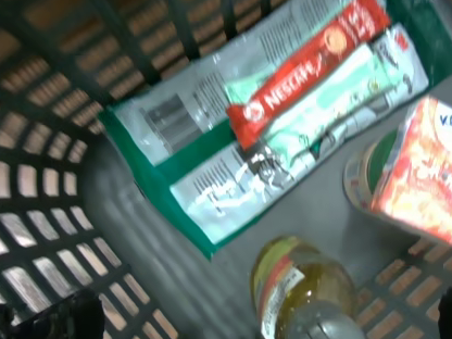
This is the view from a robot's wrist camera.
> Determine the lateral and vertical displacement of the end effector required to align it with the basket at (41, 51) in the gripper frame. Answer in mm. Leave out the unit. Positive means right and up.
(-116, 54)
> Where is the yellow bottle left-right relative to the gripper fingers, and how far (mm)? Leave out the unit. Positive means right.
14
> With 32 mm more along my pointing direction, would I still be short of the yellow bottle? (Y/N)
Y
